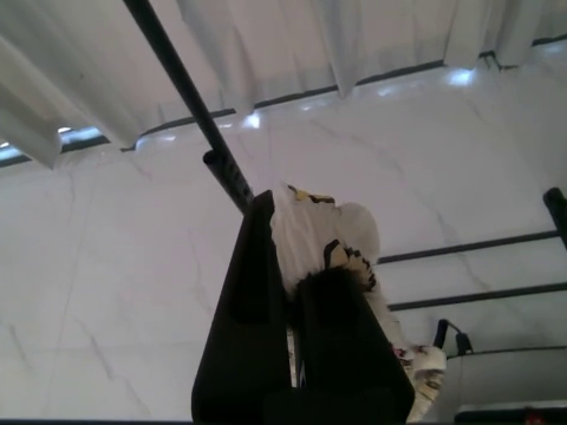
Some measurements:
Prompt: Not the pixel distance, the real one: how far is the spot at pixel x=208, y=46 from the spot at pixel x=215, y=288? Tell me briefly.
Response: Just about 2.7 feet.

Prompt: Which is nearer to the camera, would you say: the spot at pixel x=73, y=109 or the spot at pixel x=458, y=263? Answer in a sentence.
Response: The spot at pixel x=458, y=263 is closest.

Prompt: What's the depth of the spot at pixel x=208, y=46 in this frame? Tell me briefly.
Response: Close to 4.2 feet.

Prompt: Is the spot at pixel x=450, y=66 in front of the spot at pixel x=473, y=324, as seen from the camera? Write 1 for yes and 0 for no.
Response: 0

Prompt: What's the distance from my viewpoint to the spot at pixel x=532, y=148? Tell me briefly.
Response: Roughly 4.1 feet.

Prompt: How far away does the spot at pixel x=215, y=288 sit from the point where this was shot? Tell me briefly.
Response: Around 4.1 feet.

